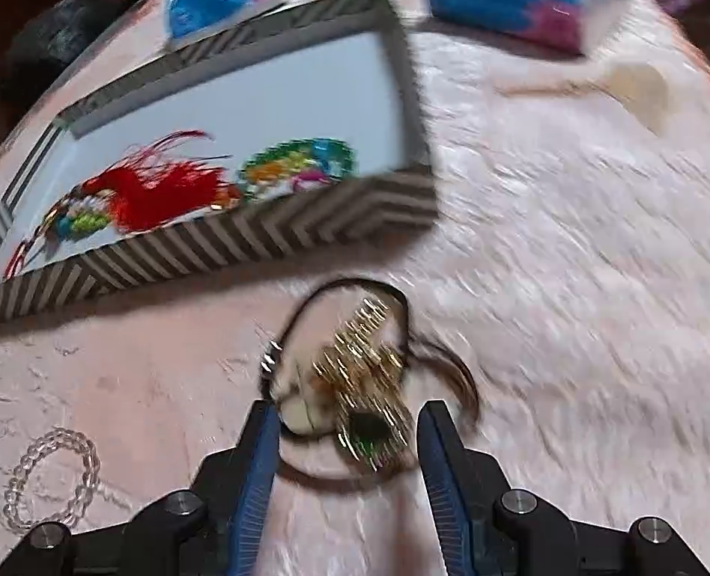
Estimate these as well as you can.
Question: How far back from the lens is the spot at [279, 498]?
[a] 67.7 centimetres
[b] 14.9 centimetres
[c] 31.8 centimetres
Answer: [b]

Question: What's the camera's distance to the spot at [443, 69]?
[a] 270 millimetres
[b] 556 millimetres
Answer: [a]

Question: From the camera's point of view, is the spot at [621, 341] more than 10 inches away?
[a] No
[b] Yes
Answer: [a]

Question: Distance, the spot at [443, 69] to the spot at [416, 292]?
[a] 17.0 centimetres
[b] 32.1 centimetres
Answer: [a]

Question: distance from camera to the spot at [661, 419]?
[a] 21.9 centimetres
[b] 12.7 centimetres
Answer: [b]

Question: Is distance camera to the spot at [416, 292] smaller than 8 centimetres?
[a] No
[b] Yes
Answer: [a]

